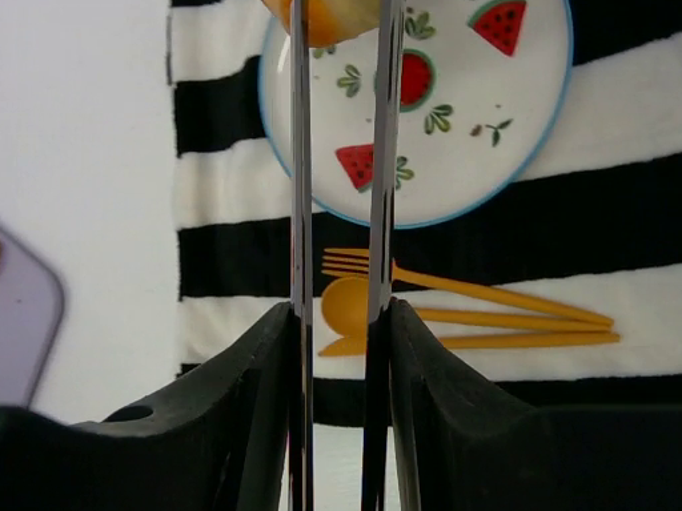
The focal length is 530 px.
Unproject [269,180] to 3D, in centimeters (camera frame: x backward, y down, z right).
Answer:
(-38.0, -5.4, -5.1)

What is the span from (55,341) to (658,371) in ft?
1.623

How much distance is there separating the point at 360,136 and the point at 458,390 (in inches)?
11.32

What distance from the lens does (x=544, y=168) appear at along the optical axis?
0.996 feet

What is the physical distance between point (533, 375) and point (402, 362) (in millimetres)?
238

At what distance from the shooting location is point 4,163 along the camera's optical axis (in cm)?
52.8

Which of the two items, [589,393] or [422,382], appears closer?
[422,382]

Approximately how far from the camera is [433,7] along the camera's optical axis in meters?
0.329

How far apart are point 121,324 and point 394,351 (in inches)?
16.32

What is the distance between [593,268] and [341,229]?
0.158 m

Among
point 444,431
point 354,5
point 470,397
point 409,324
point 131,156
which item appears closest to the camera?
point 444,431

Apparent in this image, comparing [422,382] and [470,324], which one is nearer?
[422,382]

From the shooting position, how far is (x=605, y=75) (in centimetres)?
28.7

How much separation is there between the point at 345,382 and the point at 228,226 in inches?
5.62

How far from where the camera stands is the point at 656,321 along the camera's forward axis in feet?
0.921

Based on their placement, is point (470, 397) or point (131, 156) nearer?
point (470, 397)

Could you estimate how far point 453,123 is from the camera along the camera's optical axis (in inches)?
12.82

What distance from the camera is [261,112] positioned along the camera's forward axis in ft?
1.240

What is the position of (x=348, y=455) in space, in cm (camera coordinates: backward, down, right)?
(-37.1, 14.0, 0.5)

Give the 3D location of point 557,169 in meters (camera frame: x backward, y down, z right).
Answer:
(-0.300, -0.050, 0.126)

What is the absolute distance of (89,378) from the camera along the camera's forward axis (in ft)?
1.586

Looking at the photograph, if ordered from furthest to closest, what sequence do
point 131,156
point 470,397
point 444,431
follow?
point 131,156, point 470,397, point 444,431

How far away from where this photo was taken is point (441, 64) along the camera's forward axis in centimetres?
32.8
